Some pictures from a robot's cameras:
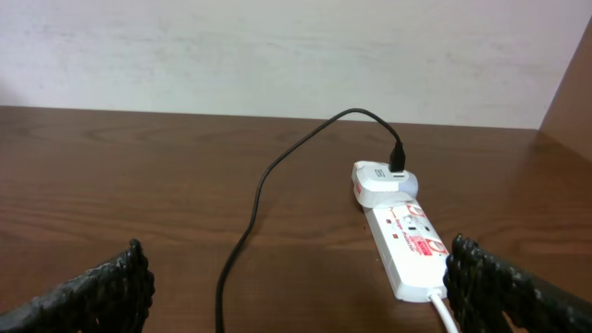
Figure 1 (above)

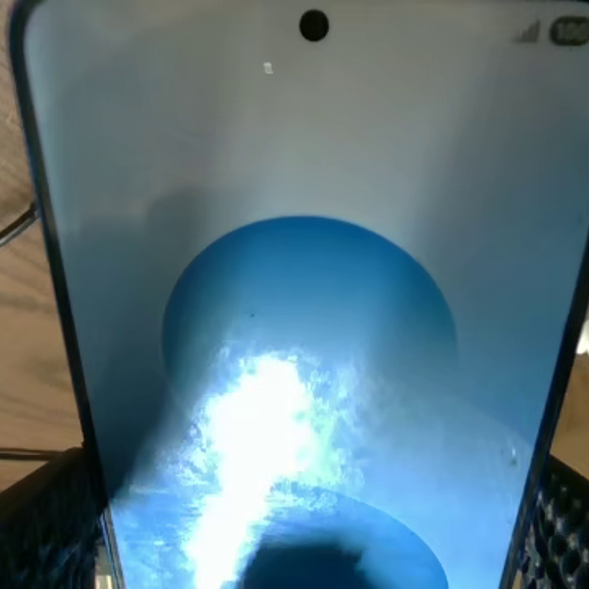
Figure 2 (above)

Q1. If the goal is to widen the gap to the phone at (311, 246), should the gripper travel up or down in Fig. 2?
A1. down

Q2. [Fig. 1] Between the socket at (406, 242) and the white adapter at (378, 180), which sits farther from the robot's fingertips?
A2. white adapter

